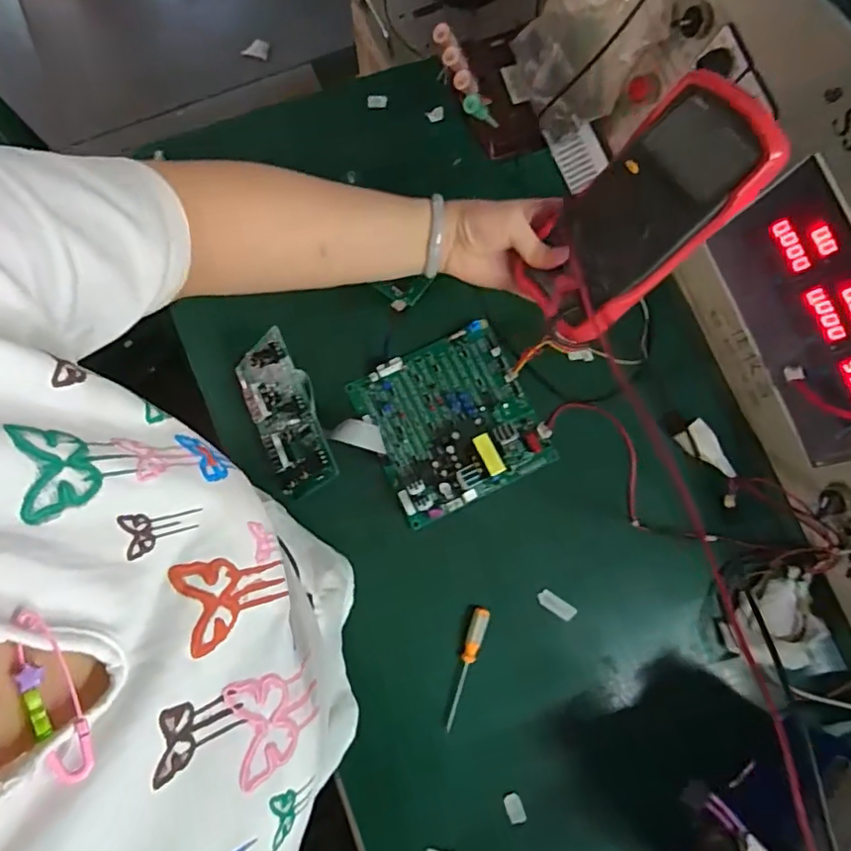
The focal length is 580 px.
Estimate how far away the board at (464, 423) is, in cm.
61.8
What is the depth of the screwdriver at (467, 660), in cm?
59.0
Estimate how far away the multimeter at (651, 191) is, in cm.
42.9
